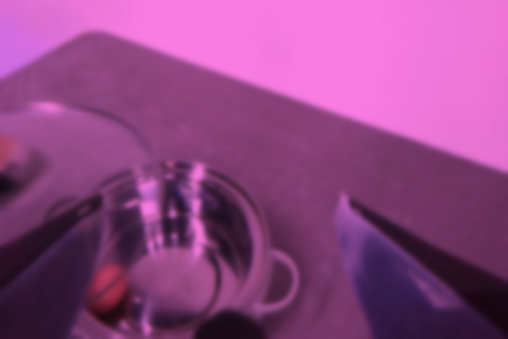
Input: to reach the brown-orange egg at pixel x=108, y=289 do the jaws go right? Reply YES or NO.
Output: NO.
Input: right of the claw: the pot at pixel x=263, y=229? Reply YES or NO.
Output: YES.
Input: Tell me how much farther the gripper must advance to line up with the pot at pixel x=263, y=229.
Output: 0.282 m.
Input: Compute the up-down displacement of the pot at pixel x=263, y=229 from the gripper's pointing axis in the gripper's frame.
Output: 0.209 m down.
